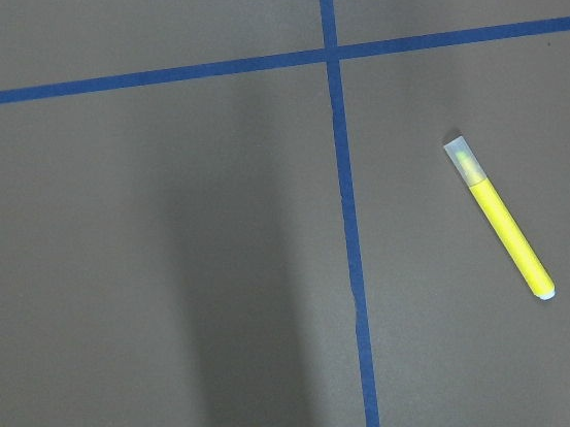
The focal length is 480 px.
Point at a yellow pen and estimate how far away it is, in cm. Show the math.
Location: (500, 230)
Endpoints: (451, 139), (549, 298)
Size in the image = sqrt((549 - 451)**2 + (298 - 139)**2) = 187 px
True size ~ 13.5 cm
Distance = focal length * true size / size in the image = 480 * 13.5 / 187 = 34.7 cm
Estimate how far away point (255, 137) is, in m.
0.36
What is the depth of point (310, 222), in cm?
36.4
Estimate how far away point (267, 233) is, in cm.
36.6
